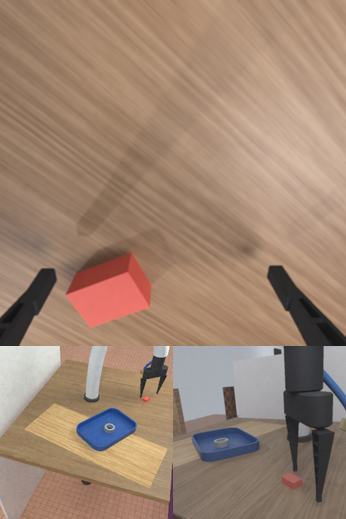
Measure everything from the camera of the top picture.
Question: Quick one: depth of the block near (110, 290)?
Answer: Roughly 11.8 centimetres.

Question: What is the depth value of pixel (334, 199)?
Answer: Roughly 12.2 centimetres.

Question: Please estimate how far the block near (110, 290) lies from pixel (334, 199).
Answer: Roughly 12.4 centimetres.

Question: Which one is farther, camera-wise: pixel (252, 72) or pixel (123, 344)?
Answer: Pixel (123, 344).

